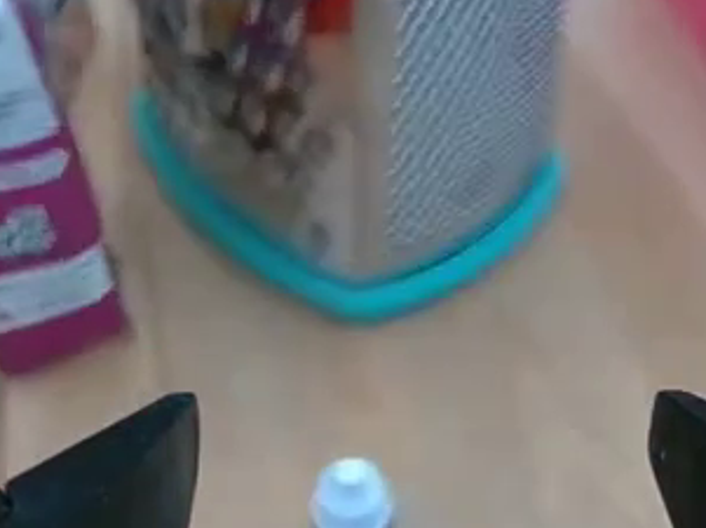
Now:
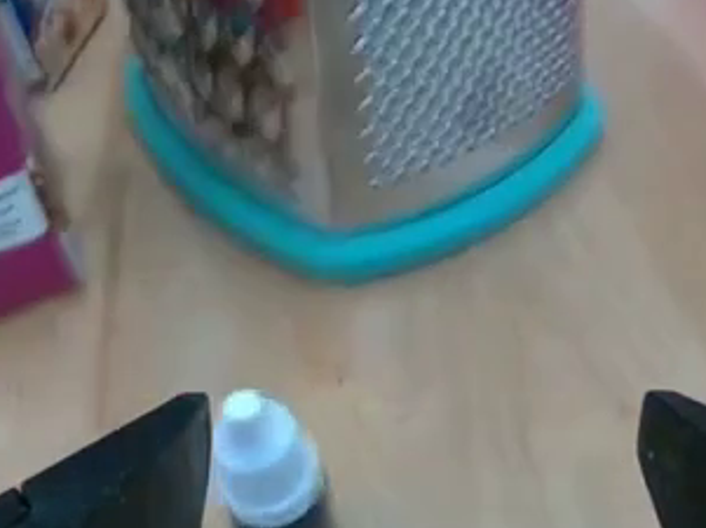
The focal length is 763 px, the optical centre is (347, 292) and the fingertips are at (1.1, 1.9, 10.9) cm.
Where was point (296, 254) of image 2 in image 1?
[326, 303]
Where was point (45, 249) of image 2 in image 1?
[110, 305]
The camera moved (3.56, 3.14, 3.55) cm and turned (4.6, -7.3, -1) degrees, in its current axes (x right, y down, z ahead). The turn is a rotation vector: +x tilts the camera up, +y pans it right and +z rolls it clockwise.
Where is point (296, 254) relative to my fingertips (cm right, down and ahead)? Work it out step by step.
In image 1: (326, 303)
Lens distortion: small
With the camera's turn undone = (326, 303) rotated by (-4.6, 7.3, 1) degrees = (423, 365)
Parallax in x = 423 − 296 = 127 px
Pixels from centre = 423 − 347 = 76 px
Depth = (focal length × move right − pixels from centre × move ahead) ÷ parallax = (763 × 3.56 − 76 × 3.55) ÷ 127 = (2716.28 − 269.8) ÷ 127 = 2446.48 ÷ 127 = 19.3 cm
Right of the camera = (x − centre x) × depth ÷ focal length = (296 − 347) × 19.3 ÷ 763 = -1.3 cm
Down from the camera = (y − centre y) × depth ÷ focal length = (254 − 292) × 19.3 ÷ 763 = -1.0 cm
Offset = (right, down, depth) − fingertips = (-1.3, -1.0, 19.3) − (1.1, 1.9, 10.9) = (-2.4, -2.9, 8.4) cm
Between the fingers? no
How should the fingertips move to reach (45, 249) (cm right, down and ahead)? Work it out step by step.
In image 1: (110, 305)
Lens distortion: small
With the camera's turn undone = (110, 305) rotated by (-4.6, 7.3, 1) degrees = (212, 362)
Parallax in x = 212 − 45 = 167 px
Pixels from centre = 212 − 347 = -135 px
Depth = (focal length × move right − pixels from centre × move ahead) ÷ parallax = (763 × 3.56 − (-135) × 3.55) ÷ 167 = (2716.28 − (-479.25)) ÷ 167 = 3195.53 ÷ 167 = 19.1 cm
Right of the camera = (x − centre x) × depth ÷ focal length = (45 − 347) × 19.1 ÷ 763 = -7.6 cm
Down from the camera = (y − centre y) × depth ÷ focal length = (249 − 292) × 19.1 ÷ 763 = -1.1 cm
Offset = (right, down, depth) − fingertips = (-7.6, -1.1, 19.1) − (1.1, 1.9, 10.9) = (-8.7, -3.0, 8.2) cm
Between the fingers? no
